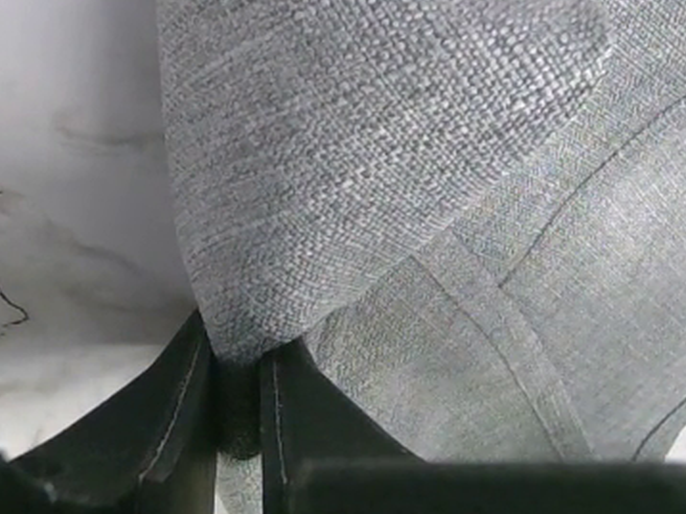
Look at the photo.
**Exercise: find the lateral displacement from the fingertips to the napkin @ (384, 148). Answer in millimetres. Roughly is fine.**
right: 21

